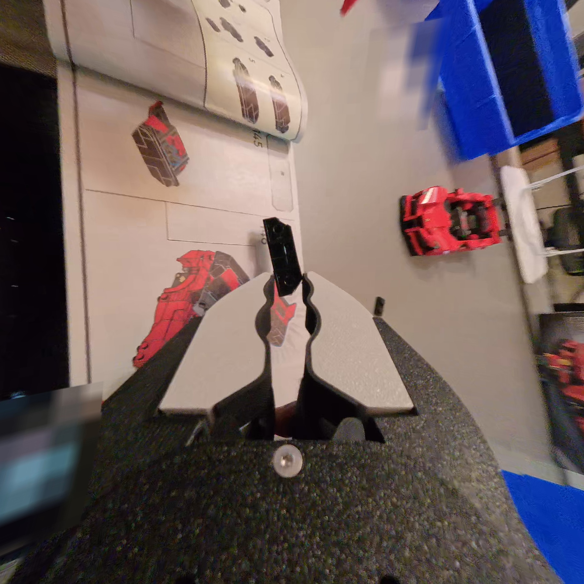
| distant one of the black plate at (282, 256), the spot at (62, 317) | black plate at (282, 256) |
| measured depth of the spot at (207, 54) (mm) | 127 |
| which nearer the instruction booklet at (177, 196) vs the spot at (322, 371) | spot at (322, 371) |
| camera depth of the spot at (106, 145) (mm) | 116 |
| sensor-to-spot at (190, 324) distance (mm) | 91 |
